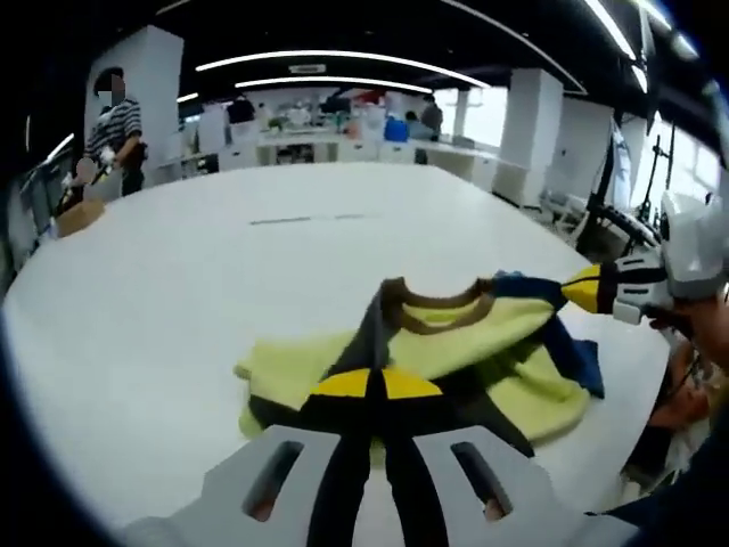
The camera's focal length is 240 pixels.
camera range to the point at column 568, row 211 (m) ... 1.787
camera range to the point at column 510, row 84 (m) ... 2.895
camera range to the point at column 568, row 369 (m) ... 0.176
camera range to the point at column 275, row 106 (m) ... 4.581
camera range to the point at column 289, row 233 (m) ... 0.401
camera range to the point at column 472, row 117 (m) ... 4.418
